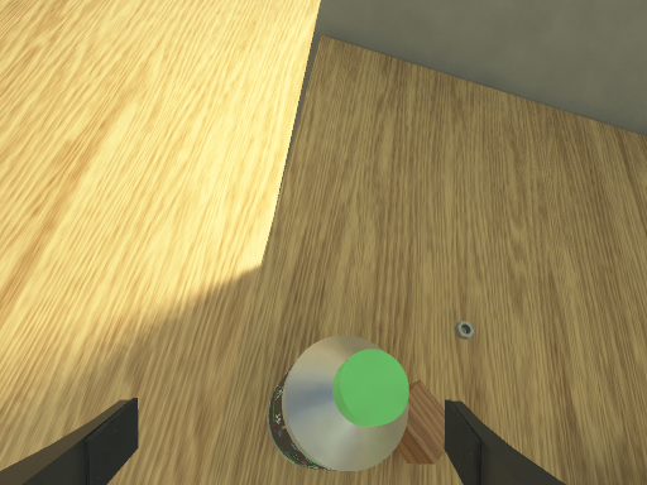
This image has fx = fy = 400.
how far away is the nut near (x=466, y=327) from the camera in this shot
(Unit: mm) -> 335 millimetres
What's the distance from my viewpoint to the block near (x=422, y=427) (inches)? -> 10 inches
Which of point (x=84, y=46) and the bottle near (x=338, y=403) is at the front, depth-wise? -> The bottle near (x=338, y=403)
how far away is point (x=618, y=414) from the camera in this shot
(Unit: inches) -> 13 inches
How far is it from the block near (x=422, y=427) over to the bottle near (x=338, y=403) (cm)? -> 11 centimetres
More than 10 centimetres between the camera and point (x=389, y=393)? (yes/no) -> Yes
